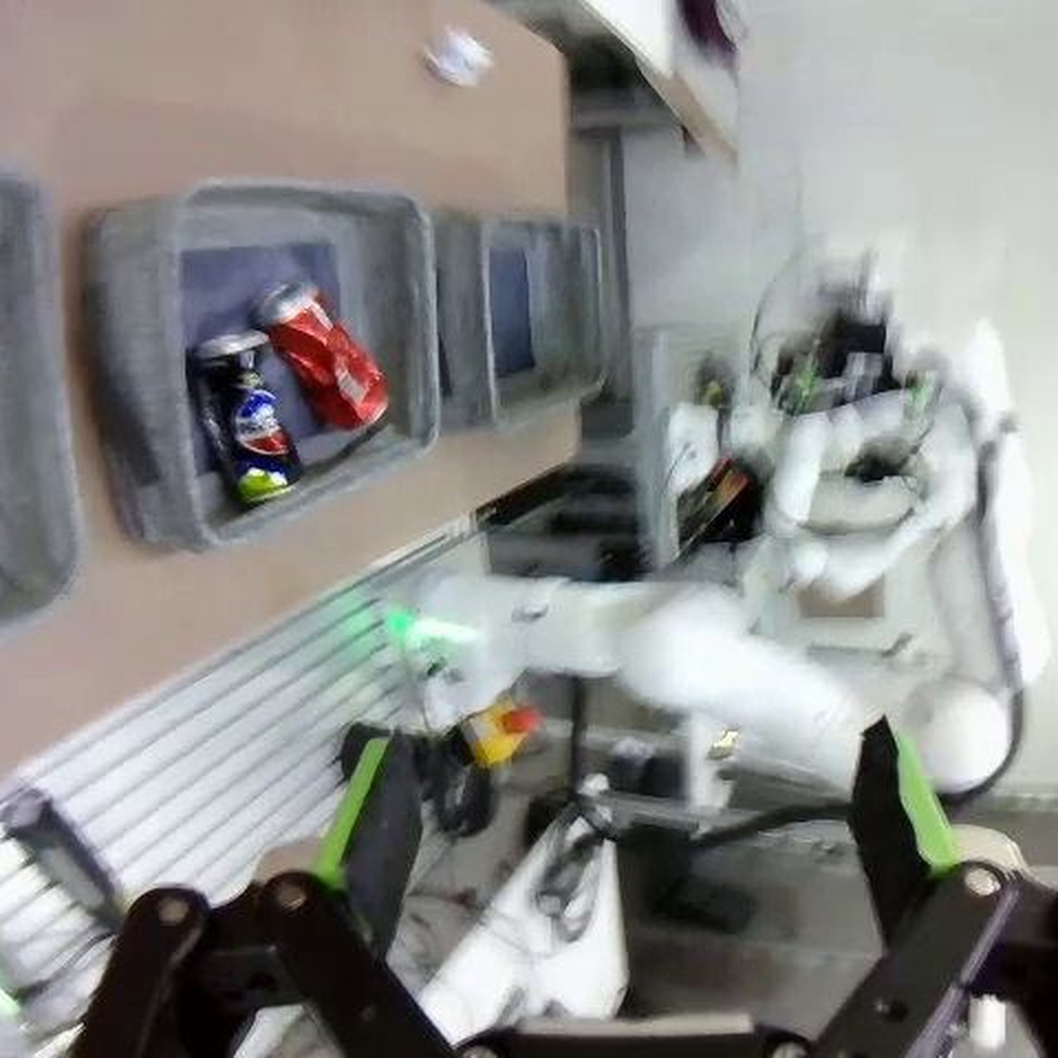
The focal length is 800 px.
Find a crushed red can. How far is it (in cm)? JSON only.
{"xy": [344, 384], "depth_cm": 59.1}
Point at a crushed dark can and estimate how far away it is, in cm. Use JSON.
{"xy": [252, 446], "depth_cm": 50.6}
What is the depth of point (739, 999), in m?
2.797
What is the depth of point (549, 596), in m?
0.971
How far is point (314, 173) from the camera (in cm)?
58.6
